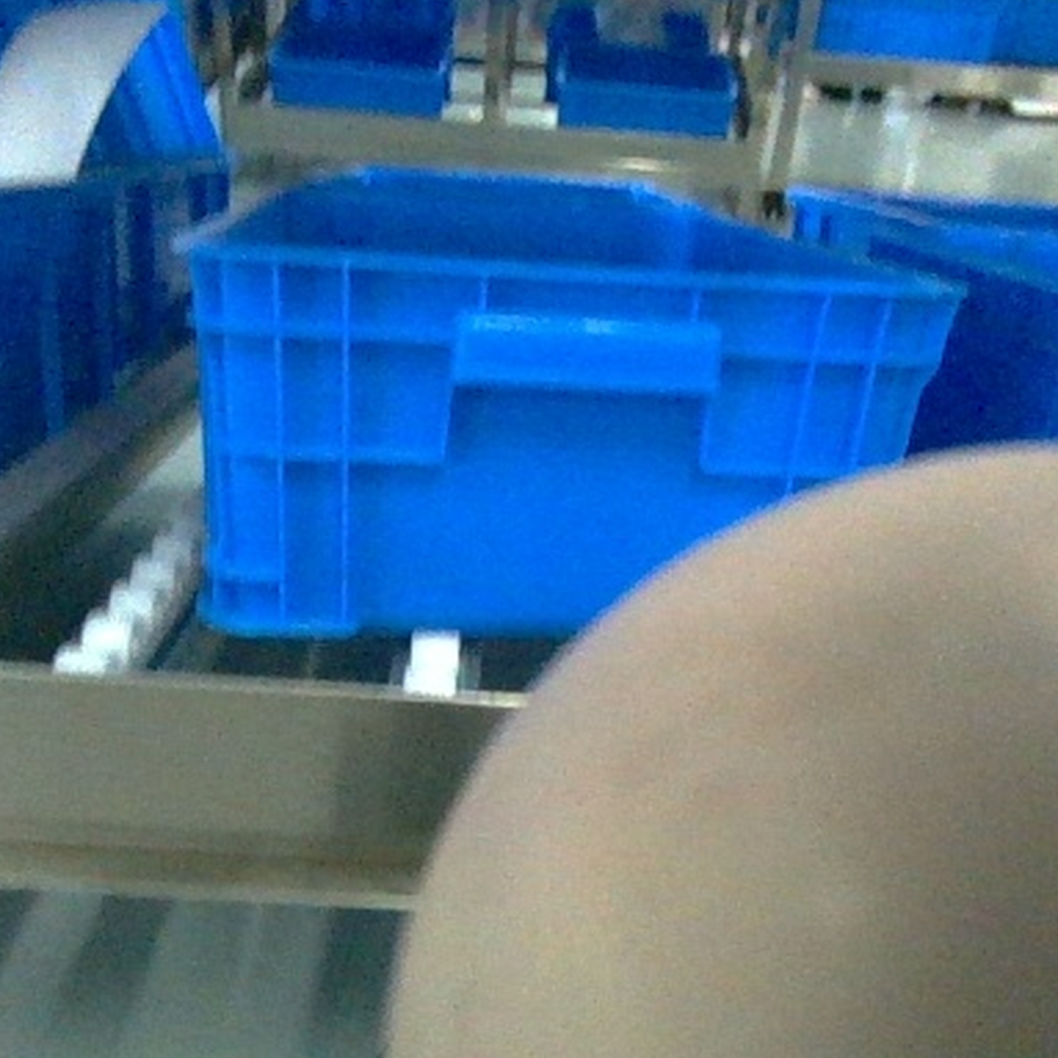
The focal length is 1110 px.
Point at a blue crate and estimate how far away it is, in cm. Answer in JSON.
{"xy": [493, 390], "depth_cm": 45.5}
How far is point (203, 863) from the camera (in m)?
0.44
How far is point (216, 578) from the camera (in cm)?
47.0
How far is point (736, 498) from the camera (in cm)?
49.4
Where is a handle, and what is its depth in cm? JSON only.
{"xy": [584, 354], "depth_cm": 43.6}
